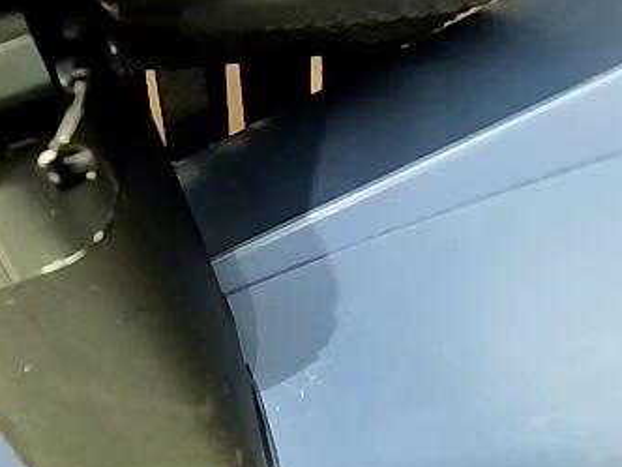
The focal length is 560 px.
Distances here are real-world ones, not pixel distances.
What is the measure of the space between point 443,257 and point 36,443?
65 millimetres

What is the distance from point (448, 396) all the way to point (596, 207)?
47 mm

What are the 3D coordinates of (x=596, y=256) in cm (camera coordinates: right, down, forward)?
(4.5, 0.3, 10.1)

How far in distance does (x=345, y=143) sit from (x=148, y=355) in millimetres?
44

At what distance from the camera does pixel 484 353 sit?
112 mm

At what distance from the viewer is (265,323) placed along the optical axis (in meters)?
0.095

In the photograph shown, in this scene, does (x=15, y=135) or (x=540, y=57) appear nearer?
(x=15, y=135)

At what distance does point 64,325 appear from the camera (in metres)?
0.057

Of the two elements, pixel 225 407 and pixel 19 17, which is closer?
pixel 19 17

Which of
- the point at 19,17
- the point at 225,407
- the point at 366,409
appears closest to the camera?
the point at 19,17

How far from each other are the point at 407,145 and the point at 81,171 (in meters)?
0.049

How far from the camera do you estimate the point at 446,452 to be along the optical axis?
0.432 feet

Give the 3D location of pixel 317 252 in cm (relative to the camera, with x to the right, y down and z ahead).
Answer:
(0.1, 0.3, 8.8)

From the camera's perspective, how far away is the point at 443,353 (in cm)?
11.1

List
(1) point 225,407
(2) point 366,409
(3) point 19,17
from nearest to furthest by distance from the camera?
(3) point 19,17
(1) point 225,407
(2) point 366,409

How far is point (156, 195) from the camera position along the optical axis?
0.198ft

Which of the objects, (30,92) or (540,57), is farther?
(540,57)

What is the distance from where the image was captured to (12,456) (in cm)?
10.7

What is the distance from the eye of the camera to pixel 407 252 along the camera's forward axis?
9.3 centimetres

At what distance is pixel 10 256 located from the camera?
51 millimetres

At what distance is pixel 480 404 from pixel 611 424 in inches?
1.17

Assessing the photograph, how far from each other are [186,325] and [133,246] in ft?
0.042

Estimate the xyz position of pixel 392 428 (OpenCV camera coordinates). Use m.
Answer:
(0.016, 0.040, 0.123)
